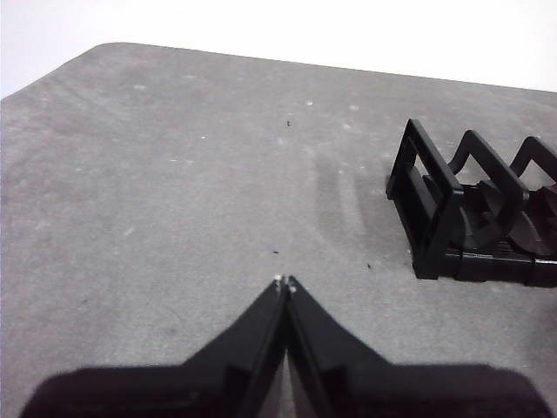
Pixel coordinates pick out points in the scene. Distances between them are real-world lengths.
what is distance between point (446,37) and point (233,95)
around 41.0 centimeters
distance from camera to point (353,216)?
around 35.2 centimeters
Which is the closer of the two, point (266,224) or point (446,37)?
point (266,224)
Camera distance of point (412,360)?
around 23.9 centimeters
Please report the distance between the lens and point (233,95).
around 55.4 centimeters
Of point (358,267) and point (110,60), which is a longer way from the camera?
point (110,60)
